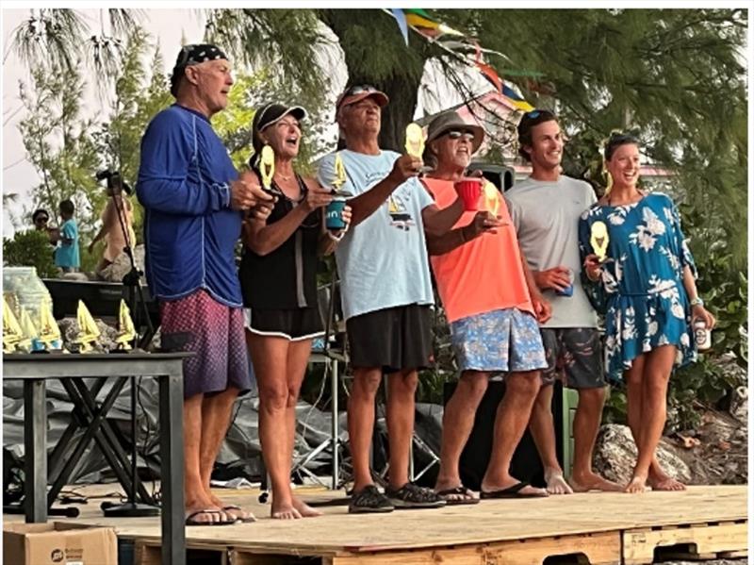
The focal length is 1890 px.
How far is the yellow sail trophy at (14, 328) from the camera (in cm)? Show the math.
Endpoints: (4, 295), (4, 353)
True size ≈ 16.5 cm
Size in the image = 353 - 295 = 58 px
Distance from the camera = focal length * true size / size in the image = 1890 * 16.5 / 58 = 537.7 cm
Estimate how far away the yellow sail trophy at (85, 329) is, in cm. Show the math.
Endpoints: (83, 302), (80, 353)
True size ≈ 15.1 cm
Size in the image = sqrt((83 - 80)^2 + (353 - 302)^2) = 51 px
Distance from the camera = focal length * true size / size in the image = 1890 * 15.1 / 51 = 559.6 cm
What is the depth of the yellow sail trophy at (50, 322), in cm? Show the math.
Endpoints: (42, 300), (53, 350)
True size ≈ 15.0 cm
Size in the image = sqrt((53 - 42)^2 + (350 - 300)^2) = 51 px
Distance from the camera = focal length * true size / size in the image = 1890 * 15.0 / 51 = 555.9 cm
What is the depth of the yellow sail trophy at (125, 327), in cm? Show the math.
Endpoints: (124, 299), (118, 349)
True size ≈ 15.0 cm
Size in the image = sqrt((124 - 118)^2 + (349 - 299)^2) = 50 px
Distance from the camera = focal length * true size / size in the image = 1890 * 15.0 / 50 = 567.0 cm
